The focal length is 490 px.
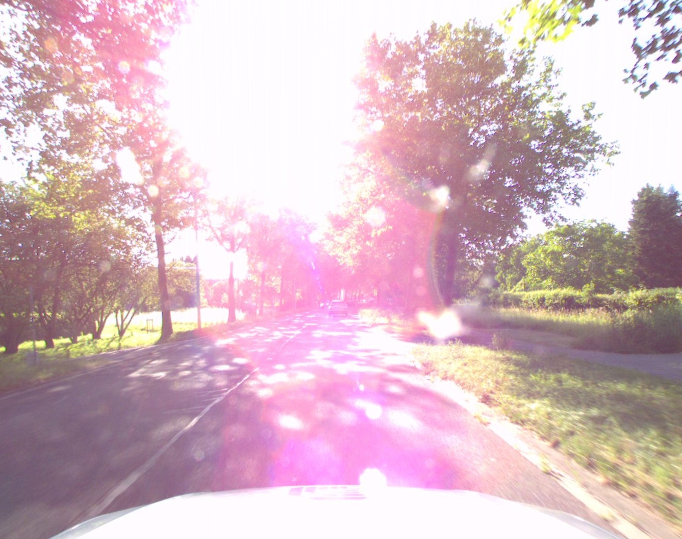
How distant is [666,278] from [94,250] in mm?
62685

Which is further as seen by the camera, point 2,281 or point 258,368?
point 2,281

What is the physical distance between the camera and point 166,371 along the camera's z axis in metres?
10.7

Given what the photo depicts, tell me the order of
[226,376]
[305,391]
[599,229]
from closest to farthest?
[305,391] < [226,376] < [599,229]

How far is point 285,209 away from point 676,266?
49.5m

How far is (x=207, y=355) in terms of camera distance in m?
13.9

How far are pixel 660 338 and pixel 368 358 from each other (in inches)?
642

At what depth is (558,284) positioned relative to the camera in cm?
5024

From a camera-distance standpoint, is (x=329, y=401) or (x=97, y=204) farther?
(x=97, y=204)

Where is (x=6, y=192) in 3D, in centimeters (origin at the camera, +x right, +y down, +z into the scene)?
(-1860, -419, 2691)

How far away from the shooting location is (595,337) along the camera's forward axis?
24023 millimetres

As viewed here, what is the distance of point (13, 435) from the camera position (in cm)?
555

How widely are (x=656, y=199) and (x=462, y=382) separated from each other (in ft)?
215

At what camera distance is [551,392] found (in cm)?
682

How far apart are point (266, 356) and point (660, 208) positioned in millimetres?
63533

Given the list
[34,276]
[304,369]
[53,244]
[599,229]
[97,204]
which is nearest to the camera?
[304,369]

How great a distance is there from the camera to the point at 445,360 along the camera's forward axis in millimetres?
10743

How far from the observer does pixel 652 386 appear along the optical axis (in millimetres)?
7676

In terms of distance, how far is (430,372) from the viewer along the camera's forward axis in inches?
403

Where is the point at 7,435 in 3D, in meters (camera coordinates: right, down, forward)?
(-3.90, 1.92, 5.51)

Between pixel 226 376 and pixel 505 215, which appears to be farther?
pixel 505 215

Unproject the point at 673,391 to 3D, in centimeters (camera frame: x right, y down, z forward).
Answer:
(489, 180, 744)

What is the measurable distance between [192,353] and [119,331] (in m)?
34.8
